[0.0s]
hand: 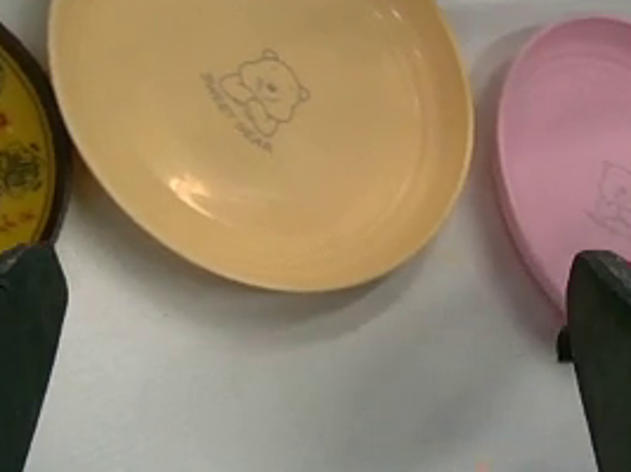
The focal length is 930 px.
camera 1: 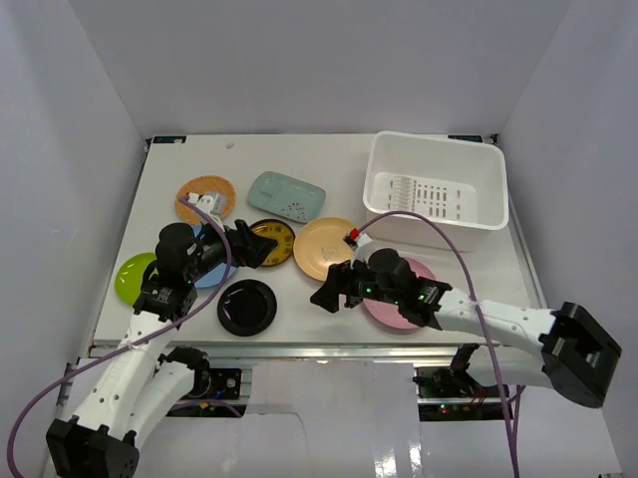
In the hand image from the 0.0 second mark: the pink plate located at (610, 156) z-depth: 20.2 inches
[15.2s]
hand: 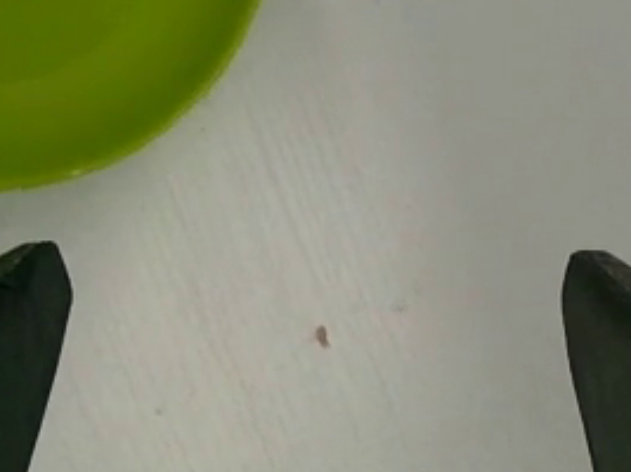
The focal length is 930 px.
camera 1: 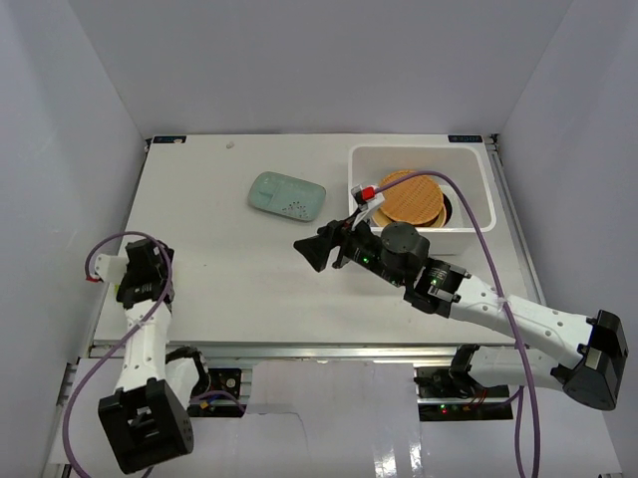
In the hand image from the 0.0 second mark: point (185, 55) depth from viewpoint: 16.1 inches
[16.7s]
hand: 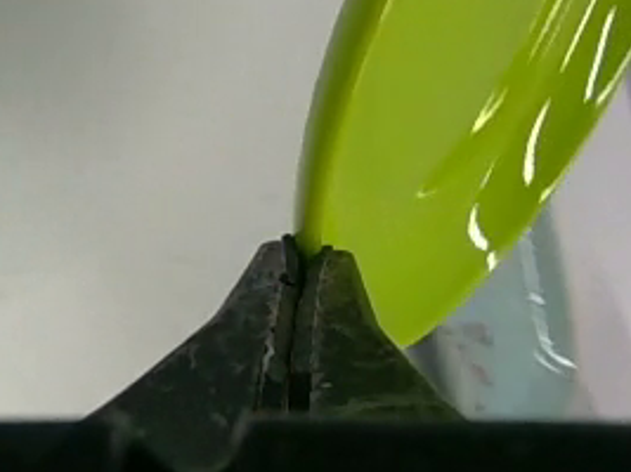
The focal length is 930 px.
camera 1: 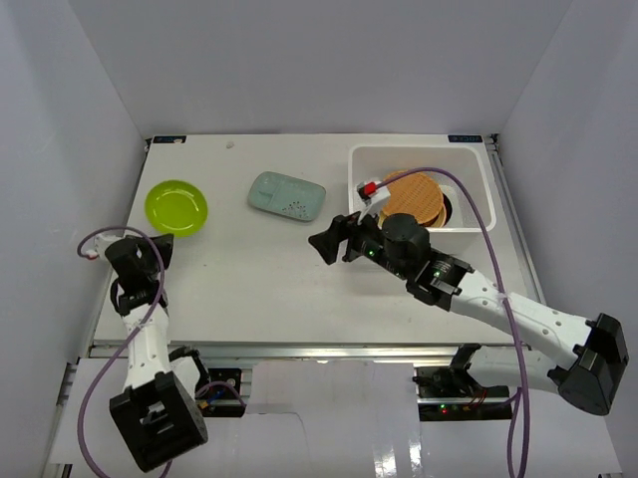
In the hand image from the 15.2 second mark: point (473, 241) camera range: 12.2 inches
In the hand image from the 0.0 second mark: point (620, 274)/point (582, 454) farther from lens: Point (582, 454)
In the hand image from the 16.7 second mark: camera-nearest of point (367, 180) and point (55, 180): Point (367, 180)
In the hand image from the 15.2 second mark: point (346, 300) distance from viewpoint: 11.4 inches
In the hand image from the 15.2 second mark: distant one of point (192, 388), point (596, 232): Point (596, 232)
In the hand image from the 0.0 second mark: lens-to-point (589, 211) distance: 19.5 inches
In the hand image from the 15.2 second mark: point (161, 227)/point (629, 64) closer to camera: Point (161, 227)
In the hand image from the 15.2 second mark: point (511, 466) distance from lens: 13.0 inches
